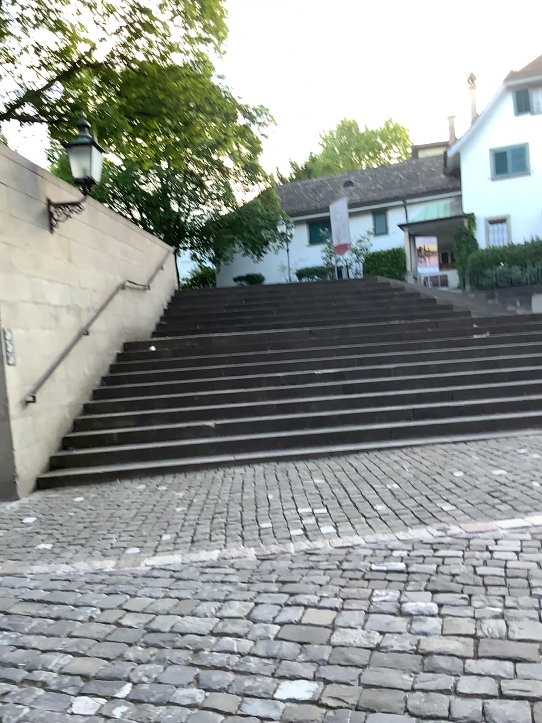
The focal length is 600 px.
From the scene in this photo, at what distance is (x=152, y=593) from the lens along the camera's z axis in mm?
3242

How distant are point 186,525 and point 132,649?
5.64ft

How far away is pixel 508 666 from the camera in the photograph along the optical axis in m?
2.25

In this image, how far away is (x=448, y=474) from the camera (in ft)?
16.3

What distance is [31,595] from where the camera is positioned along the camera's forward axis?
3318 mm

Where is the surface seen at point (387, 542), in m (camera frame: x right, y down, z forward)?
(0.72, 1.16, 3.70)

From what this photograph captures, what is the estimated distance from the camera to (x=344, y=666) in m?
2.36

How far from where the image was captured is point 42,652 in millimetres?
2678

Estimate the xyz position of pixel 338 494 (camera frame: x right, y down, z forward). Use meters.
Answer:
(0.55, 1.12, 4.78)

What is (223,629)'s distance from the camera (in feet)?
9.04

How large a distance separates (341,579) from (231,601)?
60 cm

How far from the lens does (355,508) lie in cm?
441

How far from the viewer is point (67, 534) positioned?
14.4ft

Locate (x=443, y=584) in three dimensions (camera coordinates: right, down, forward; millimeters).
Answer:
(869, 1157, 3018)
